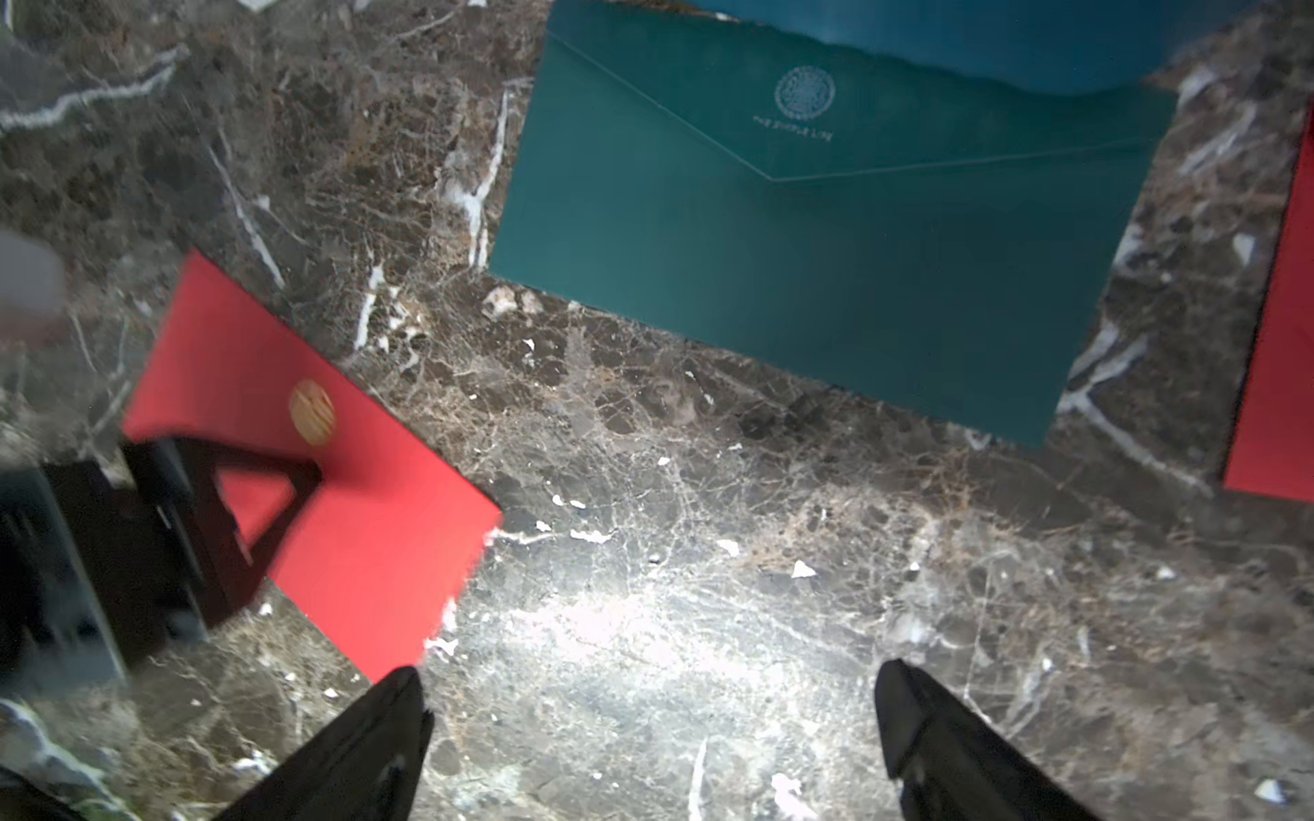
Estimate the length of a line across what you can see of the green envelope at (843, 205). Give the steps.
True size ≈ 22.0 cm
Opposite edges: (524, 130), (1109, 269)
Size in pixels = √((1109 − 524)² + (269 − 130)²) = 601 px
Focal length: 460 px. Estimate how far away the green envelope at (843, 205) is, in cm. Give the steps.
Depth = focal length × true size ÷ size in pixels = 460 × 22.0 ÷ 601 = 16.8 cm
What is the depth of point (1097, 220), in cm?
15.0
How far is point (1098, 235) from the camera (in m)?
0.15
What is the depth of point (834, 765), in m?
0.17
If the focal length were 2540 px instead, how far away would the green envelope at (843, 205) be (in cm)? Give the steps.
Depth = focal length × true size ÷ size in pixels = 2540 × 22.0 ÷ 601 = 93.0 cm
